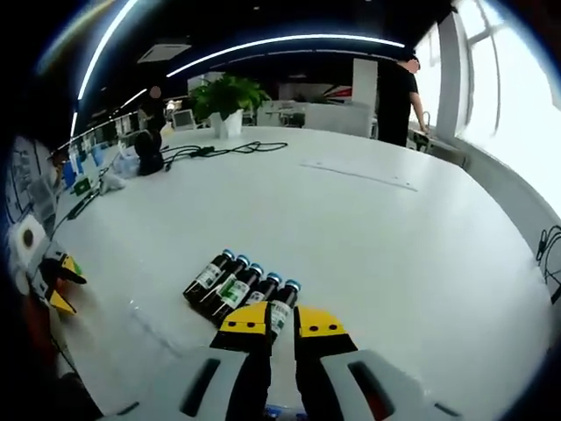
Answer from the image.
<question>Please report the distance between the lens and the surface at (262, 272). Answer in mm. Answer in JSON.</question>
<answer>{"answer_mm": 169}</answer>
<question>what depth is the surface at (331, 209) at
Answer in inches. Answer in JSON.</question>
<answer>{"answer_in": 11.1}</answer>
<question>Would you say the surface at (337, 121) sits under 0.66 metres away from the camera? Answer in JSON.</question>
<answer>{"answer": false}</answer>
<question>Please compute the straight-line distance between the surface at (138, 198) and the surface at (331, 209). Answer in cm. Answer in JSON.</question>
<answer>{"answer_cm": 40.9}</answer>
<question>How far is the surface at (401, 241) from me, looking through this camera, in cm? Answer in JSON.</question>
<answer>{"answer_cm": 21.9}</answer>
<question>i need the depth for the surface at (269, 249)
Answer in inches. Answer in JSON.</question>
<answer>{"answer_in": 8.3}</answer>
